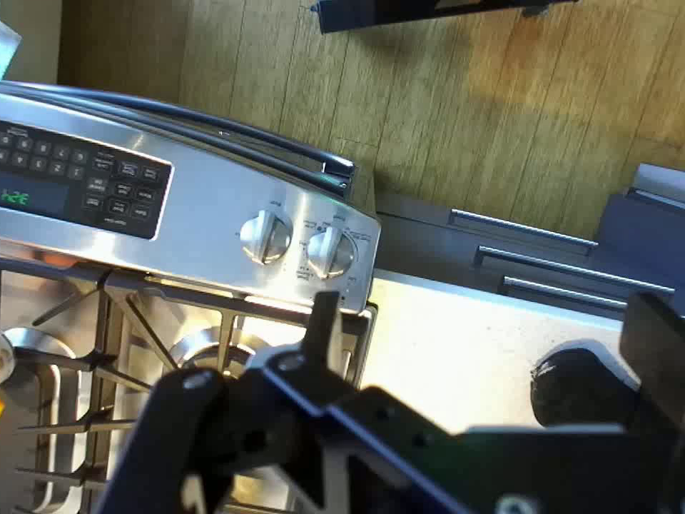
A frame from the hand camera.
distance from camera to the surface at [566, 148]?
~1.44 m
distance from camera to the surface at [225, 63]?
~1.44 m
distance from camera to the surface at [160, 71]?
~1.46 m
distance from camera to the surface at [436, 320]?
~0.61 m
